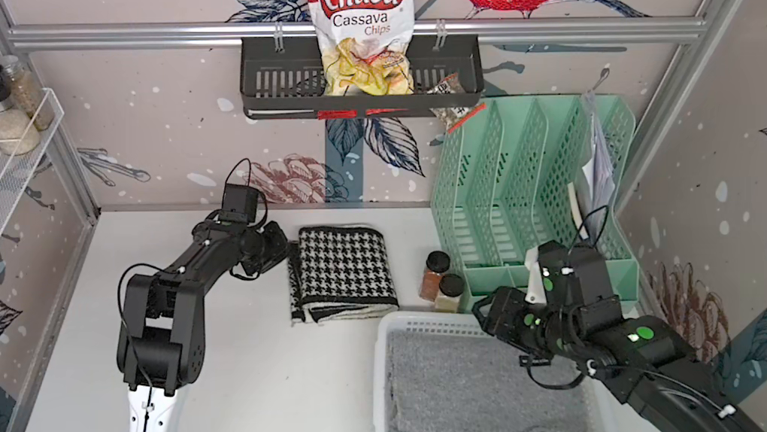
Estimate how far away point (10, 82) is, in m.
0.855
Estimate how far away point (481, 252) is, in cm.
114.2
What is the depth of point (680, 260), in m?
1.054
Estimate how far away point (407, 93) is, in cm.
90.4
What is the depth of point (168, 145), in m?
1.171
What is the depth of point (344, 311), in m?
1.028
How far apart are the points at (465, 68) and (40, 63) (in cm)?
77.5
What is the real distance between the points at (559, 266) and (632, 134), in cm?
57.2
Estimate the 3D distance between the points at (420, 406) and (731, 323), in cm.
56.4
